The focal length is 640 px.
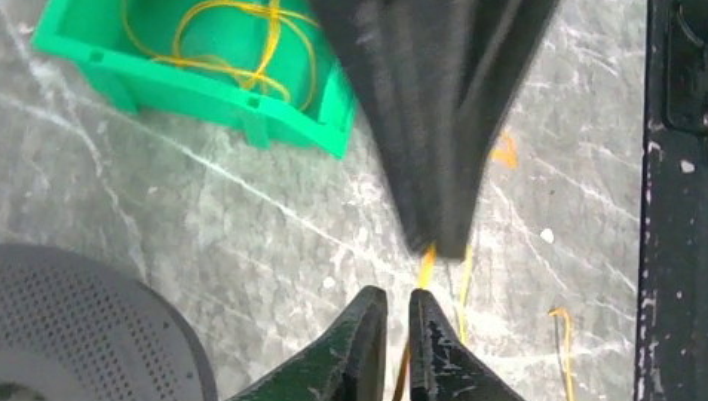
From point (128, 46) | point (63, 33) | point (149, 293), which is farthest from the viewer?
point (128, 46)

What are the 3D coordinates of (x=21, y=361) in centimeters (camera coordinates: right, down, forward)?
(-17.0, 8.3, 34.5)

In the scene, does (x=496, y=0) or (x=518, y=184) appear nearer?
(x=496, y=0)

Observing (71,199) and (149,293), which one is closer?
(149,293)

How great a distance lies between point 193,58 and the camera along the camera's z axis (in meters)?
0.461

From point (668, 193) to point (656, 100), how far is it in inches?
3.01

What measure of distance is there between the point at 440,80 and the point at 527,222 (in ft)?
1.135

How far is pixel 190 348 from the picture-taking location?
0.353m

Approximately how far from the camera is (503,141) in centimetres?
46.9

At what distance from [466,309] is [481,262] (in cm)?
3.5

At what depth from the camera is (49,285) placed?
13.98 inches

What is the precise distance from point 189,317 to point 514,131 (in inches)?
10.36

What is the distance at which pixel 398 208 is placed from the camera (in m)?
0.152

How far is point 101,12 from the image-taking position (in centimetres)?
42.2

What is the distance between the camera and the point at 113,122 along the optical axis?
1.474 ft

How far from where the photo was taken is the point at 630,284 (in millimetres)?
450

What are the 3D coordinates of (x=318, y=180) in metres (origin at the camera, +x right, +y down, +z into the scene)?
(-0.023, -0.014, 0.451)

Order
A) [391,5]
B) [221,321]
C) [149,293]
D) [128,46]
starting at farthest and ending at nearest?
[128,46], [221,321], [149,293], [391,5]

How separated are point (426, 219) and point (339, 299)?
11.37 inches

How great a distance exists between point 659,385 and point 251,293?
29.3 centimetres

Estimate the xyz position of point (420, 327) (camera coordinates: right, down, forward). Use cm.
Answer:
(1.2, 2.2, 11.2)

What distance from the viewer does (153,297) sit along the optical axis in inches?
14.13
